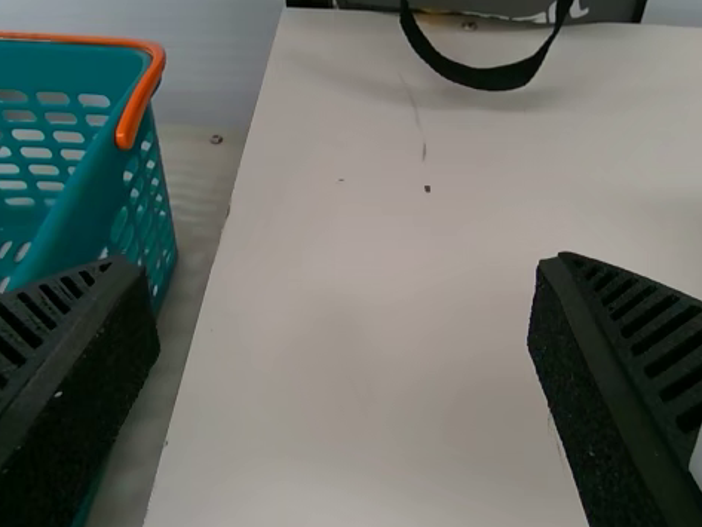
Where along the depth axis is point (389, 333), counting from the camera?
Approx. 0.320 m
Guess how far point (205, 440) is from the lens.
Approx. 0.287 m
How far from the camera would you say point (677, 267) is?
Approx. 0.342 m
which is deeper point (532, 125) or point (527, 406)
Point (532, 125)
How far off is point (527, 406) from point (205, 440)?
Approx. 0.159 m
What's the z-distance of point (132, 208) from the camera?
Approx. 0.392 m
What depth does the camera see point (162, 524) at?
Approx. 0.266 m
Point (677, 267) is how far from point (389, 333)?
Approx. 0.183 m
